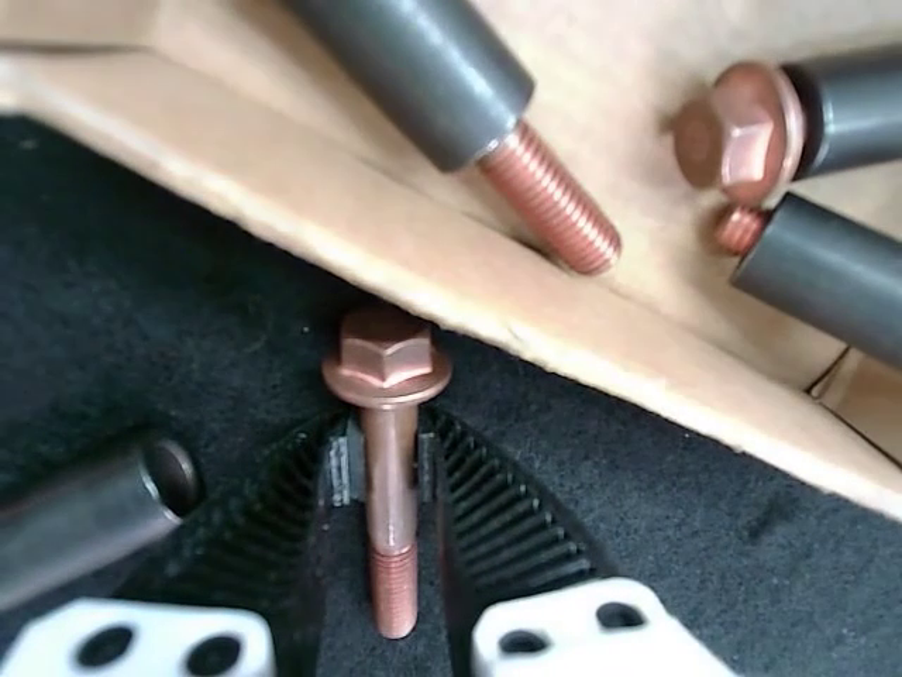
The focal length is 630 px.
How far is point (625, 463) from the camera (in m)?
0.135
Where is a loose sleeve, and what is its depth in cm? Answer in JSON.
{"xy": [85, 515], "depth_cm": 11.6}
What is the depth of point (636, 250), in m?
0.122
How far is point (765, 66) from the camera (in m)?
0.103
